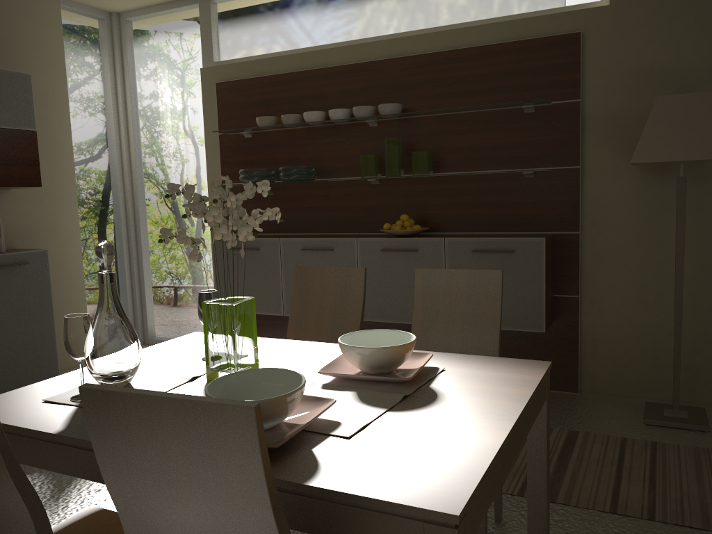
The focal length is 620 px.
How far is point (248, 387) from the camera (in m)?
1.388
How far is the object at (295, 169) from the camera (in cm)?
451.2
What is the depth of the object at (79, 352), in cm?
169.5
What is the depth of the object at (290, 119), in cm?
451.9
